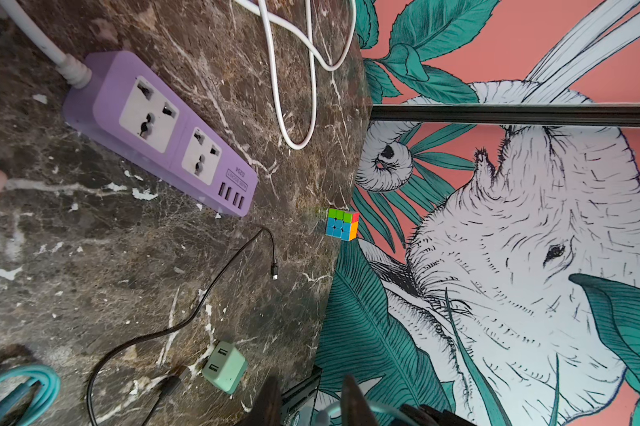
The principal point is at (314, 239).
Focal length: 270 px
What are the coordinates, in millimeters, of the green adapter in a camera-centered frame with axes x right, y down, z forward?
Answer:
(-94, 141, 316)
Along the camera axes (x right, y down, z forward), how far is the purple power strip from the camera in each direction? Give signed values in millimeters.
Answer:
(-120, -67, 151)
